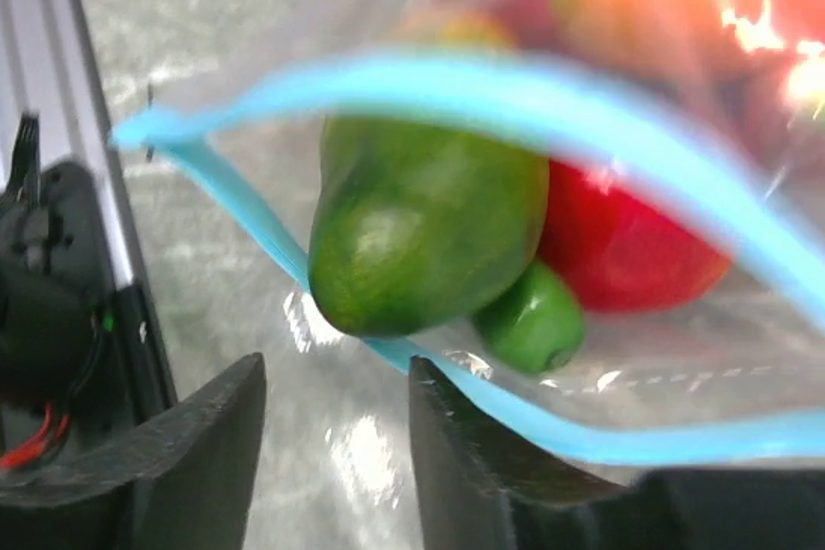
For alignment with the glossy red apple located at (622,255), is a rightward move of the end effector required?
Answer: Yes.
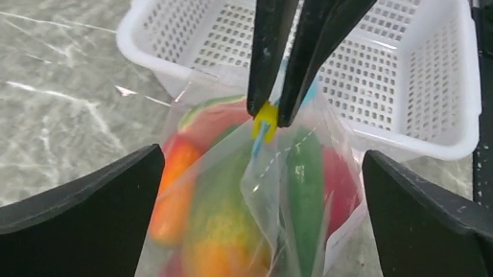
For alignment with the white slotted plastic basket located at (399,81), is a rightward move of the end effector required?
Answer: Yes.
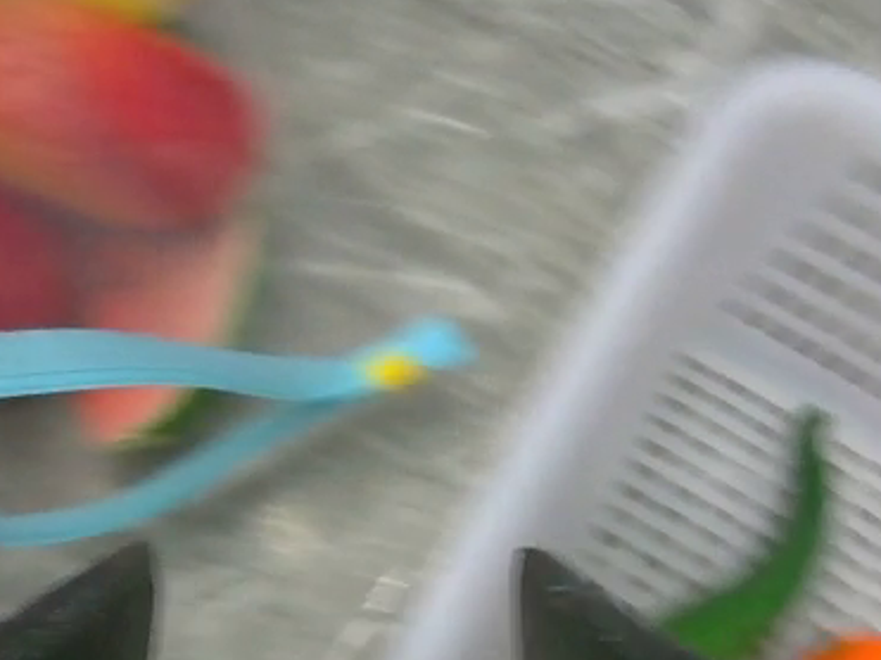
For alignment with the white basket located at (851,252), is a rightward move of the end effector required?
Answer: Yes.
